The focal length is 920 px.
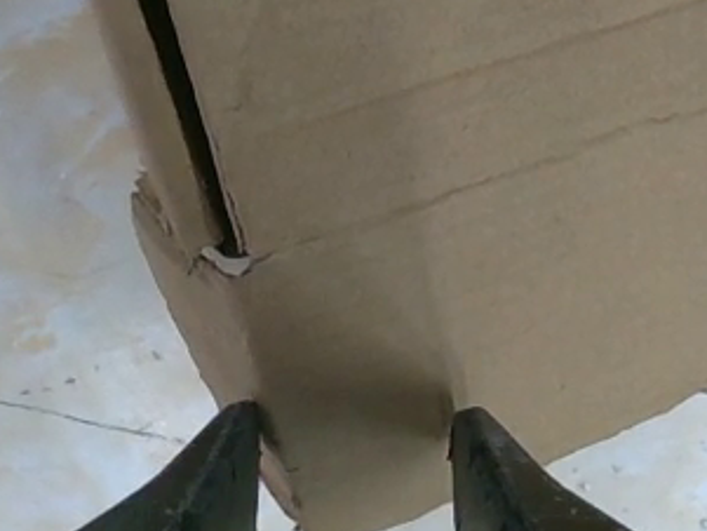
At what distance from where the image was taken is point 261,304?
0.425 ft

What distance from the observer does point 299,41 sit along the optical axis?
119mm

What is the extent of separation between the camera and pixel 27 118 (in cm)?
18.0

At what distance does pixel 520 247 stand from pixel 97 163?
0.092 metres

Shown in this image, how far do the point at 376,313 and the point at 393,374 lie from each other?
0.037 feet

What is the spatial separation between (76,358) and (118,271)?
0.070ft

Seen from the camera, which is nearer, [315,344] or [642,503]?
[315,344]

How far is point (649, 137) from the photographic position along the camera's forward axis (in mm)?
140

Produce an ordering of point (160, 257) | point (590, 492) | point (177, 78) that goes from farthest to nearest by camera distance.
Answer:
1. point (590, 492)
2. point (160, 257)
3. point (177, 78)

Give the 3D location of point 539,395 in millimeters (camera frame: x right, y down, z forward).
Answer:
(31, 22, 152)

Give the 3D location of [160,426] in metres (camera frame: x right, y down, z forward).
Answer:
(-0.044, 0.037, 0.208)

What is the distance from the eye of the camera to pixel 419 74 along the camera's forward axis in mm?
125

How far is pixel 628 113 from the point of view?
0.137 meters

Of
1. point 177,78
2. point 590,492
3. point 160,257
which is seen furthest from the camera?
point 590,492

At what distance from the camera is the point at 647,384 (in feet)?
0.523

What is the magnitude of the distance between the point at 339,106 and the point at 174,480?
0.053m

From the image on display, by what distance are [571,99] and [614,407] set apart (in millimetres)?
57

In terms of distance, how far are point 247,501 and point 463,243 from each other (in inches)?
1.92

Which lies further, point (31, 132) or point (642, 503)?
point (642, 503)

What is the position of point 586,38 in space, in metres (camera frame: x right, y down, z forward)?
(0.033, -0.032, 0.131)

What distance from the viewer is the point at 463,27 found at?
12.5cm

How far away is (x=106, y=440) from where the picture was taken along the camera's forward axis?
8.07 inches

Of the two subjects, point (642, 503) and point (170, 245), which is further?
point (642, 503)
